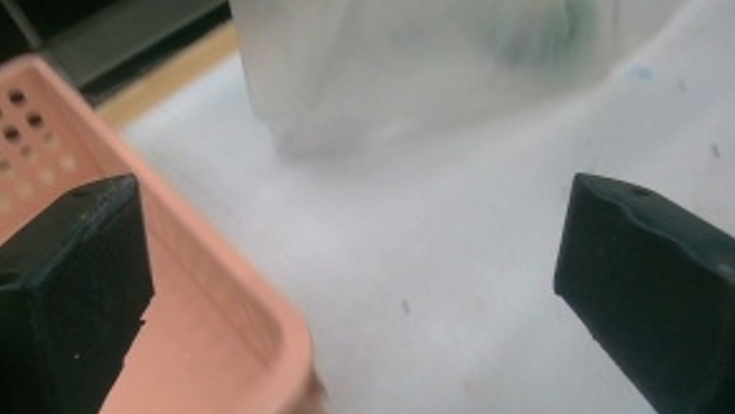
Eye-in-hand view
I need to know if the surface at x=408, y=237 is closer than 40 cm to the camera. yes
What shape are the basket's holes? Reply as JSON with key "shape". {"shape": "round"}
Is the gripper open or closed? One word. Open
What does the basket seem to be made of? Plastic
Is it the basket located at x=219, y=331 or the surface at x=583, y=29 that's closer to the camera? Reply in plain English. The basket located at x=219, y=331 sits closer.
